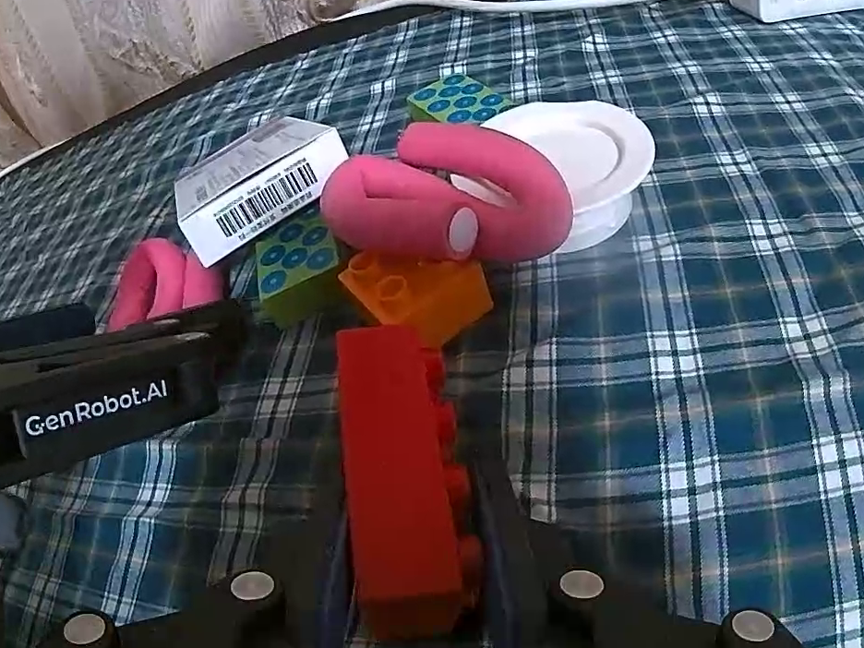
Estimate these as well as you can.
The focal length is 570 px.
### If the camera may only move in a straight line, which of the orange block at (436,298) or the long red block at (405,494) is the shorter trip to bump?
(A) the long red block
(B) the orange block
A

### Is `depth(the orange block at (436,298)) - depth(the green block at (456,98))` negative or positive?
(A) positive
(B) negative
B

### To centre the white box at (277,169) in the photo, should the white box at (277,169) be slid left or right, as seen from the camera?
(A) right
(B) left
A

